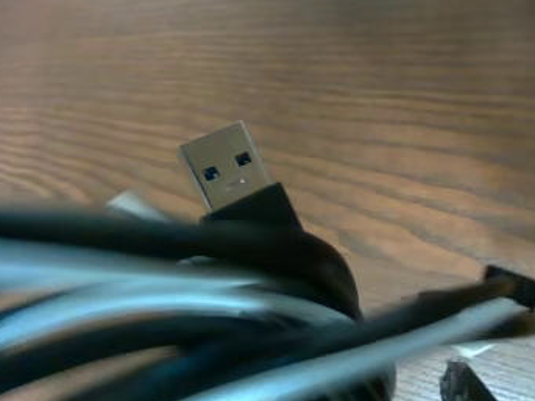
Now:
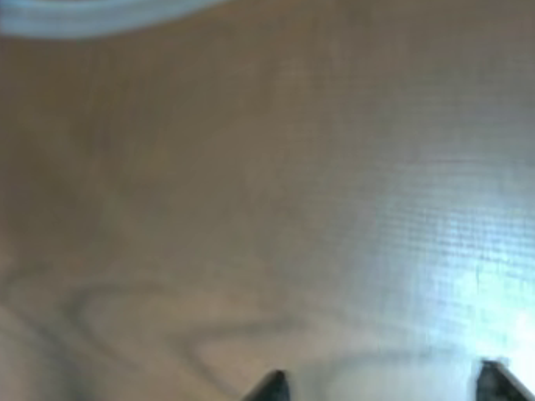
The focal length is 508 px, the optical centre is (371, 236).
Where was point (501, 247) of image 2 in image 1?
out of view
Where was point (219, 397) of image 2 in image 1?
out of view
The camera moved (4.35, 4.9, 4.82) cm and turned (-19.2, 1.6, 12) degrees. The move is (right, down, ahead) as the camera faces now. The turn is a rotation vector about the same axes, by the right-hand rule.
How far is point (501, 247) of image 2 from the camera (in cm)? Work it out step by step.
Same point in image 1: out of view, so can't triangulate
Depth ≈ 20.6 cm
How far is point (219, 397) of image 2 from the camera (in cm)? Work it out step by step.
Same point in image 1: out of view, so can't triangulate
Depth ≈ 32.0 cm
